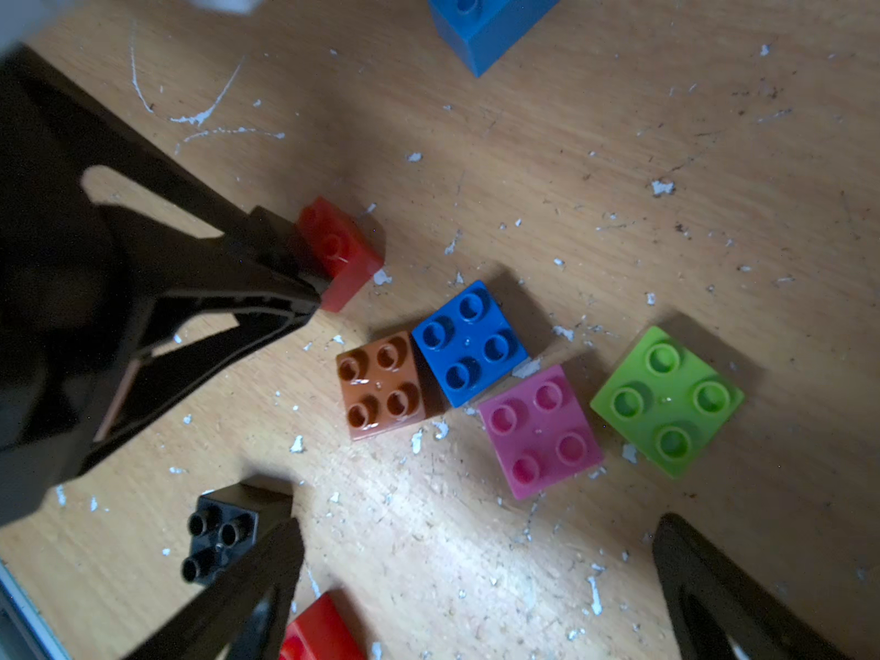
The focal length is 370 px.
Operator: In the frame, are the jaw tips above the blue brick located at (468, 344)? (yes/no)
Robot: no
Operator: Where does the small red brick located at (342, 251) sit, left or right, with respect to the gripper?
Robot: left
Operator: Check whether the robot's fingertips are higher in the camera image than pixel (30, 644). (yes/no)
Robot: yes
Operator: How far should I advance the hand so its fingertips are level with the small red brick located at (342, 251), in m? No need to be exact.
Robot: 0.08 metres
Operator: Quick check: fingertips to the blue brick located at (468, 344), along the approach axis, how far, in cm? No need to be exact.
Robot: 5 centimetres
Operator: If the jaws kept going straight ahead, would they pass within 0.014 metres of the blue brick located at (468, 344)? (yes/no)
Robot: no
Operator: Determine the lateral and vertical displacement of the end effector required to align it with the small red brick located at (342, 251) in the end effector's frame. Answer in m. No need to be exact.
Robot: left 0.05 metres, up 0.05 metres
